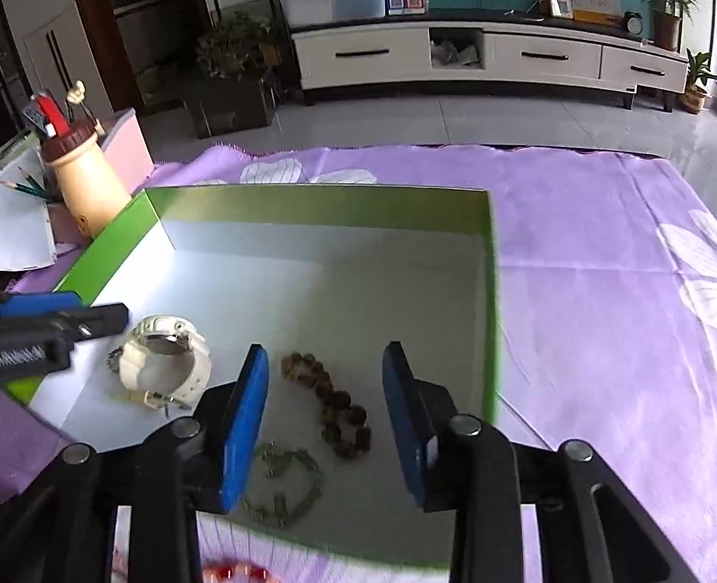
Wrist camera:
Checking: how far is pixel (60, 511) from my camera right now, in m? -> 0.047 m
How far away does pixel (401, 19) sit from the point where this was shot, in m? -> 1.329 m
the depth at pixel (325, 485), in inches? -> 7.3 in
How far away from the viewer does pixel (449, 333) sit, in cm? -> 24.3 cm
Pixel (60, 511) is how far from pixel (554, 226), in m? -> 0.355 m
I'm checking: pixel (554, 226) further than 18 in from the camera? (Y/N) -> N
